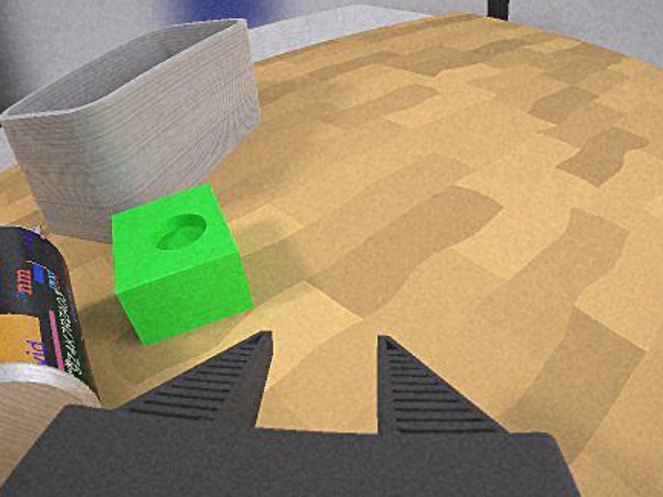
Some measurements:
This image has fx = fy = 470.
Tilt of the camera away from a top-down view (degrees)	51
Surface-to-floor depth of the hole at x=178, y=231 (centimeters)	0.8
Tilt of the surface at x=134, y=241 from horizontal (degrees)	0
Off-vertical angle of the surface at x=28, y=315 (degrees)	47
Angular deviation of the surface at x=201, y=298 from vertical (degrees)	0
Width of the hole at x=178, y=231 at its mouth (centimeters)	3.0
